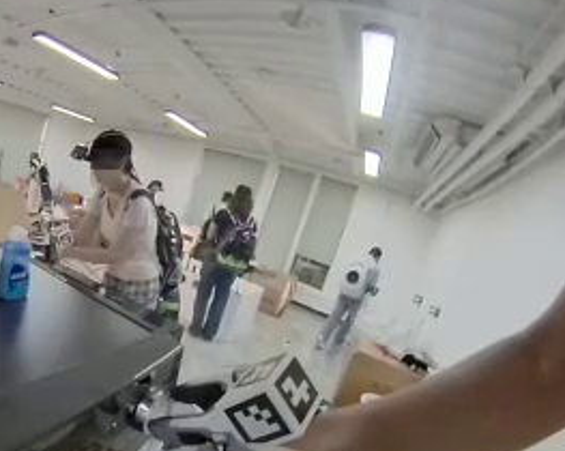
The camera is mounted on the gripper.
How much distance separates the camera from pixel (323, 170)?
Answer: 192.8 inches.
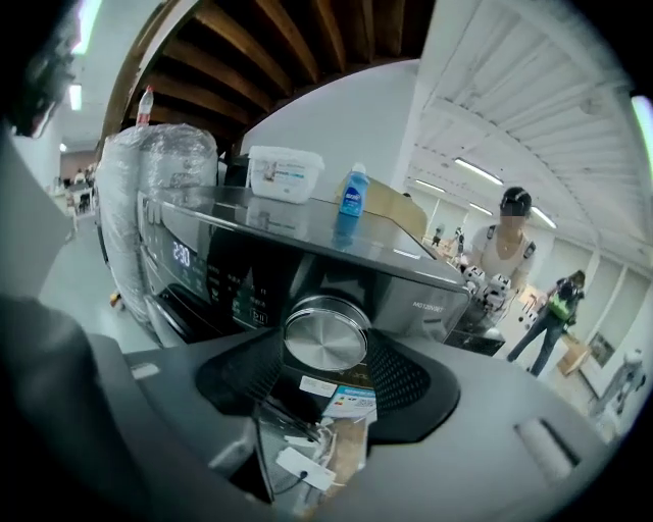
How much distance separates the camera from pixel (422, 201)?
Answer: 183.2 inches.
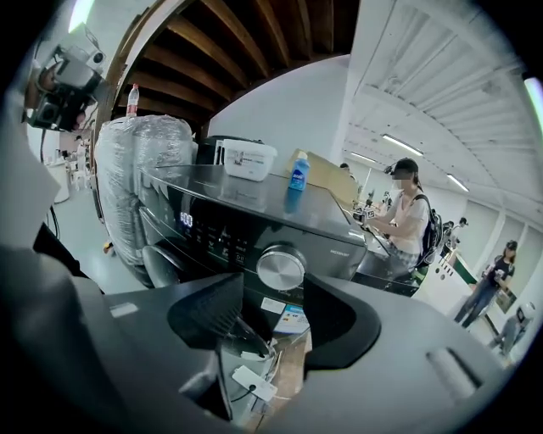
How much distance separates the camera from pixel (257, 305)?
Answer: 7.9 inches.
